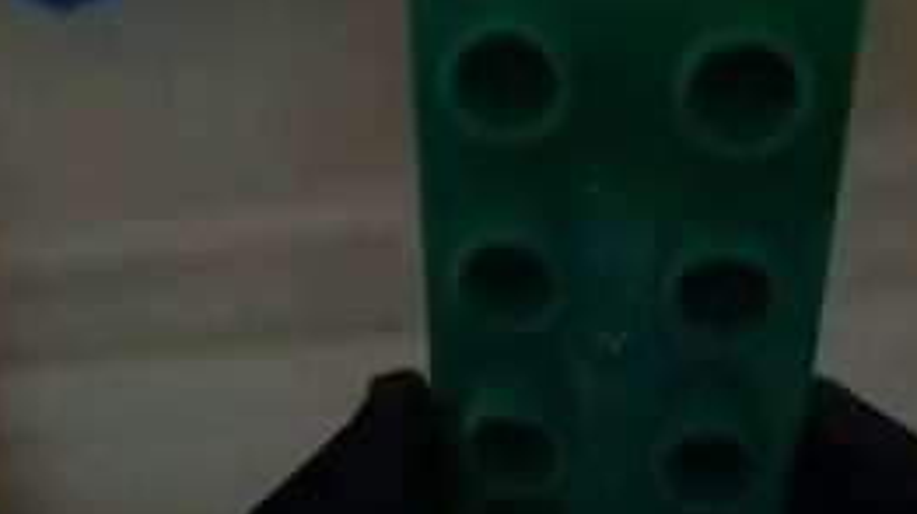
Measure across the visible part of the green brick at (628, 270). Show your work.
Real size ≈ 3.0 cm
Edge pixels: (425, 266), (824, 275)
Size in the image = sqrt((824 - 425)^2 + (275 - 266)^2) = 399 px
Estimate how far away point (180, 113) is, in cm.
16.8
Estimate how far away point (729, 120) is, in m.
0.08
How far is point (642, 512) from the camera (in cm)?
9.7
